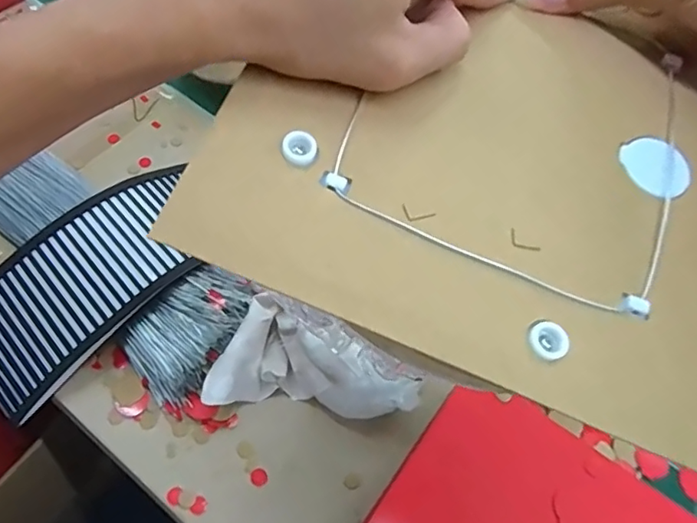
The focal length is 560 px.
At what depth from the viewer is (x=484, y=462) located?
443mm

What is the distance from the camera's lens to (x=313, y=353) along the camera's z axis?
469mm

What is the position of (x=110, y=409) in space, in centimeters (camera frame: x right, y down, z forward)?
(-20.7, 12.8, 46.9)

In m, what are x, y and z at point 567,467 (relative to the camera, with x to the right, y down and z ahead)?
(0.164, 0.156, 0.447)

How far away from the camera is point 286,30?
0.624 ft

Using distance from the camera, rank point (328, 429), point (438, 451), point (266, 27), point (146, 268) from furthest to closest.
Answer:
point (146, 268) > point (328, 429) > point (438, 451) > point (266, 27)

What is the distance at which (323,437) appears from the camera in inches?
19.16

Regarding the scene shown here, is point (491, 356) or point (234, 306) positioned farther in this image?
point (234, 306)

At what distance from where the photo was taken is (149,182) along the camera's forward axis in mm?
546

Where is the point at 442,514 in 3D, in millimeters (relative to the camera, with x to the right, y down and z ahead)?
(68, 187, 427)

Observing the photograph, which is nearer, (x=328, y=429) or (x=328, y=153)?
(x=328, y=153)

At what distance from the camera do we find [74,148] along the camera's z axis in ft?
1.928

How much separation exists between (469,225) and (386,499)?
0.956 feet

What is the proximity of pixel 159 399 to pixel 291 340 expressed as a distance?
0.126 metres

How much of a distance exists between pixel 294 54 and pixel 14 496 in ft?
2.496

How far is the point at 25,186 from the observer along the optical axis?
0.527 meters

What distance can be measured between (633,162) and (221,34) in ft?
0.552

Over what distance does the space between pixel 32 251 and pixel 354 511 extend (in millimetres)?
366

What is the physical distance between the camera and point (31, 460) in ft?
2.306

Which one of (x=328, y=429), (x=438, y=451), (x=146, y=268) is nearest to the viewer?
(x=438, y=451)

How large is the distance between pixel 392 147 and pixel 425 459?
11.96 inches

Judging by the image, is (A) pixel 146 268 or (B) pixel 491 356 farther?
(A) pixel 146 268

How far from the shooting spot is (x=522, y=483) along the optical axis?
1.434 feet
